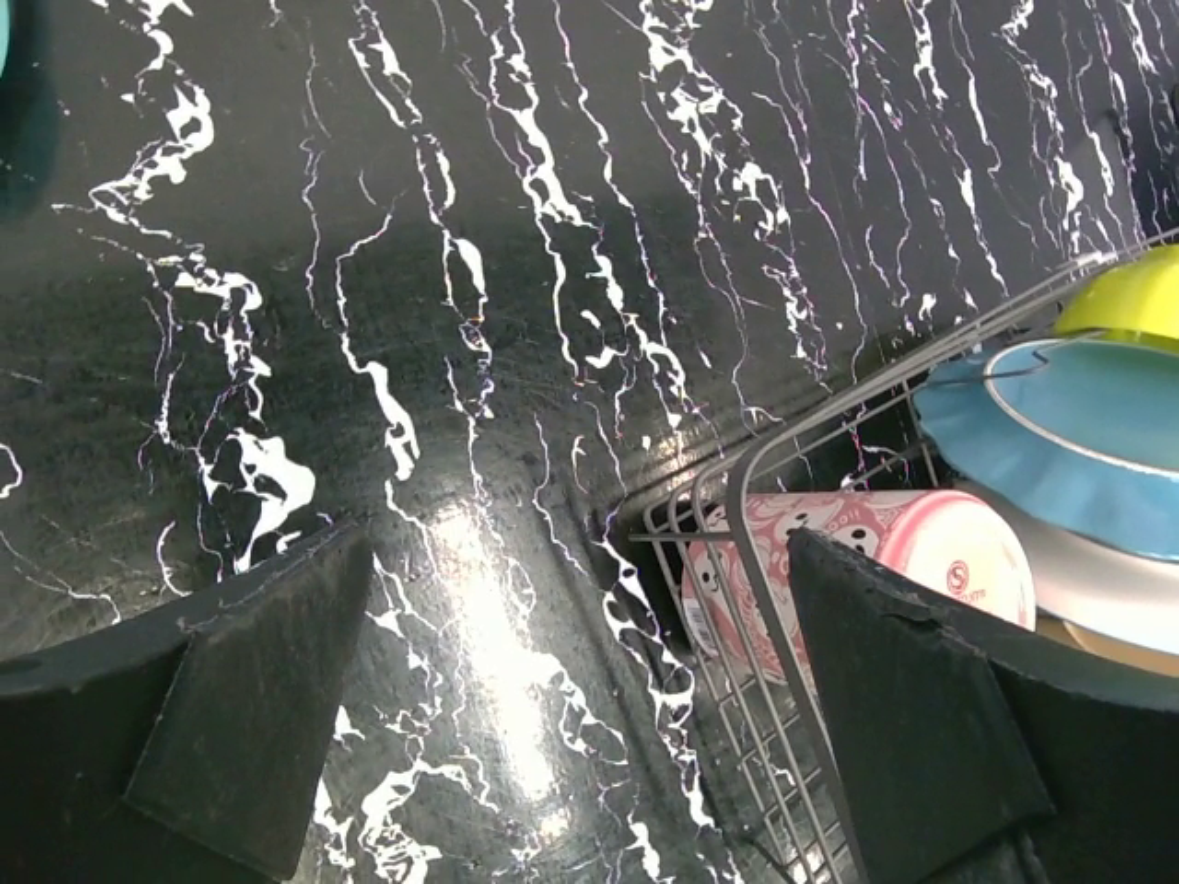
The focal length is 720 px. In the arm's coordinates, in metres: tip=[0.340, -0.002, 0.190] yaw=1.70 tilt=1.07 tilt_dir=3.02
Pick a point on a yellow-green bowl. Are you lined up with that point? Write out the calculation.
Yellow-green bowl: pixel (1132, 302)
Going straight down, the gripper lands at: (412, 549)
Offset right in the picture: about 0.363 m
Offset up in the picture: about 0.137 m
Picture right, in the arm's axes = (cos(yaw), sin(yaw)) = (cos(1.70), sin(1.70)) = (-0.129, 0.992)
Picture up, in the arm's axes = (-sin(yaw), cos(yaw)) = (-0.992, -0.129)
Move = offset right * picture right + offset up * picture up = 0.363 * (-0.129, 0.992) + 0.137 * (-0.992, -0.129) = (-0.183, 0.342) m
Goal = tip + move = (0.340, -0.002) + (-0.183, 0.342) = (0.157, 0.340) m
Distance to move = sqrt((-0.183)^2 + 0.342^2) = 0.388 m
Lined up (within 0.02 m)? 0.388 >= 0.02, so no
